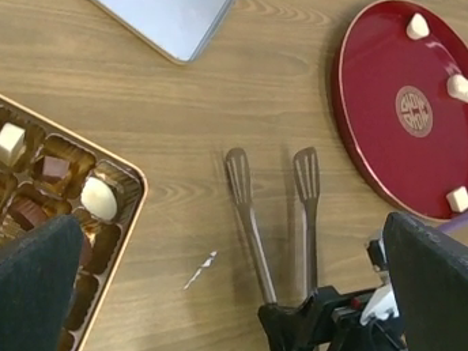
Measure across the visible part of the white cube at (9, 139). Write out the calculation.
Actual size ≈ 2.8 cm
Endpoints: (0, 159), (17, 125)
Size in the image = sqrt((17 - 0)^2 + (159 - 125)^2) = 38 px
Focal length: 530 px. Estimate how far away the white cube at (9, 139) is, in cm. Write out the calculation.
Depth = focal length * actual size / size in the image = 530 * 2.8 / 38 = 39.1 cm
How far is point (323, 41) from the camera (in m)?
0.647
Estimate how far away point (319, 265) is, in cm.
56.7
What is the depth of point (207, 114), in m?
0.538
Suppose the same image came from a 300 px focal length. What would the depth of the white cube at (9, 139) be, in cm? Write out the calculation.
Depth = focal length * actual size / size in the image = 300 * 2.8 / 38 = 22.1 cm
